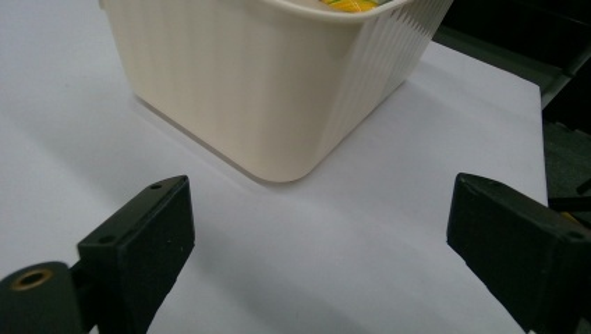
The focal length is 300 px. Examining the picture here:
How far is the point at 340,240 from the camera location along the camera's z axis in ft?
0.496

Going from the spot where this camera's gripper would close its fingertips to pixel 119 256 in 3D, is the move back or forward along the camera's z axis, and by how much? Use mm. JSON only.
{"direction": "back", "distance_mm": 56}

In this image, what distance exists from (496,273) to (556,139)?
7.200 ft

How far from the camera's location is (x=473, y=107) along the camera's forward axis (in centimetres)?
28.5

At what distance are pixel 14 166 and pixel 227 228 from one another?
103 millimetres

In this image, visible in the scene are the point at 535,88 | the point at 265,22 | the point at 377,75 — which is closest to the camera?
the point at 265,22

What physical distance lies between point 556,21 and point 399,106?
162.7 centimetres

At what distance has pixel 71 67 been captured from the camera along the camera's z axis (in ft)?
0.653

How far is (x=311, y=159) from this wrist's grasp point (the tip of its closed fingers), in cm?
4.1

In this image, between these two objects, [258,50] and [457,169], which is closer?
[258,50]

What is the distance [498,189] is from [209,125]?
12.4 centimetres

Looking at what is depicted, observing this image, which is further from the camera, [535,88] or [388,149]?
[535,88]

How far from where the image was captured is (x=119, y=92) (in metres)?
0.192

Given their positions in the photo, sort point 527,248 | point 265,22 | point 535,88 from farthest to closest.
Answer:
point 535,88
point 265,22
point 527,248

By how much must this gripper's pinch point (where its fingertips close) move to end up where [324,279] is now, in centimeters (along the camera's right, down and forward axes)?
(0.4, 4.4, 2.2)

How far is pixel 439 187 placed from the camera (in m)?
0.196

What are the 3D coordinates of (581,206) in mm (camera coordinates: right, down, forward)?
(1059, 148, 1112)

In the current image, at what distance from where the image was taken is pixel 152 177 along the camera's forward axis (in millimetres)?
152

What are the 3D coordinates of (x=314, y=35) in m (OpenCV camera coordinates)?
(0.006, -0.041, 0.094)

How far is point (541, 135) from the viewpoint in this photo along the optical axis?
27.7 centimetres

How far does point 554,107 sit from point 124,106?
2.343m

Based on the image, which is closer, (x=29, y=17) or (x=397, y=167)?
(x=397, y=167)

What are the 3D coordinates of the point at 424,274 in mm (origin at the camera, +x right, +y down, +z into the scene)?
(64, 53, 148)

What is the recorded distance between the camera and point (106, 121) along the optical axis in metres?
0.171

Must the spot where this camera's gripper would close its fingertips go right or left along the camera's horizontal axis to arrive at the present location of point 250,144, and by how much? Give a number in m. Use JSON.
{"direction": "left", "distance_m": 0.030}

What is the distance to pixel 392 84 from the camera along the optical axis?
0.224m

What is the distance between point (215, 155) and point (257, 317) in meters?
0.090
